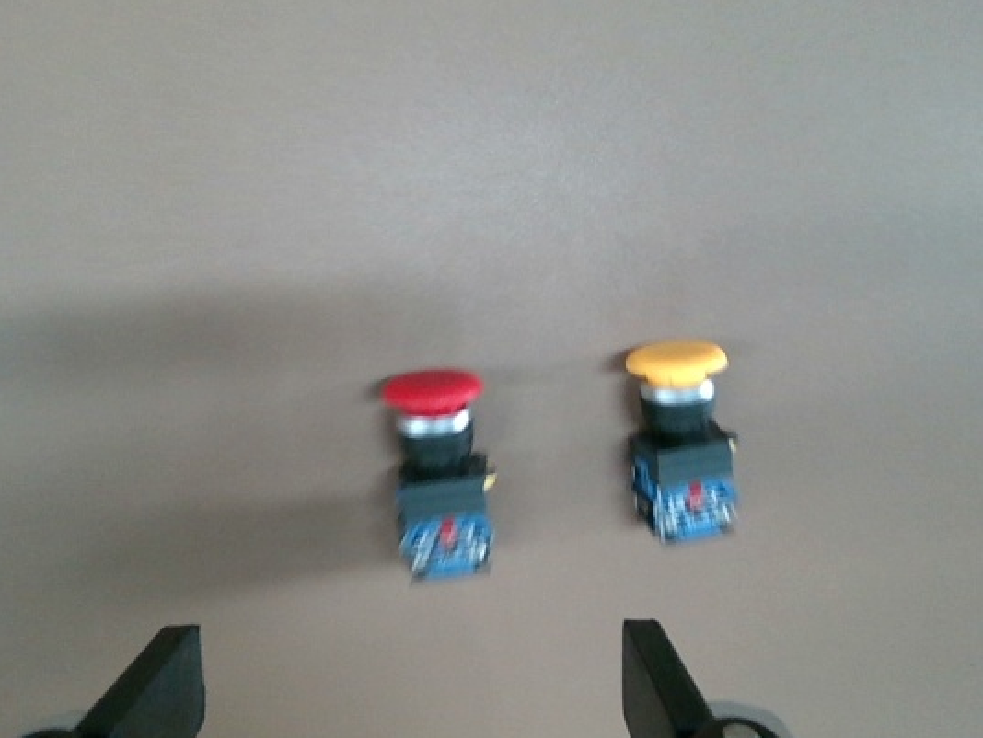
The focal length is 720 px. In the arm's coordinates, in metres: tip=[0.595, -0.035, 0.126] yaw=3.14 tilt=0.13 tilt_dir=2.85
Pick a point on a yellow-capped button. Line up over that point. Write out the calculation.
Yellow-capped button: pixel (678, 437)
Where the gripper would land: (392, 487)
Gap right in the image ≈ 0.112 m
Gap up in the image ≈ 0.016 m
Image right, in the arm's axes = (cos(yaw), sin(yaw)) = (cos(3.14), sin(3.14)) = (-1.000, 0.002)
Image up, in the arm's axes = (-sin(yaw), cos(yaw)) = (-0.002, -1.000)
Move = gap right * image right + gap up * image up = 0.112 * (-1.000, 0.002) + 0.016 * (-0.002, -1.000) = (-0.112, -0.016) m
Target = tip + move = (0.595, -0.035) + (-0.112, -0.016) = (0.483, -0.051) m
Length of the move = sqrt((-0.112)^2 + (-0.016)^2) = 0.113 m
Lined up before moving (within 0.02 m)? 0.113 >= 0.02, so no
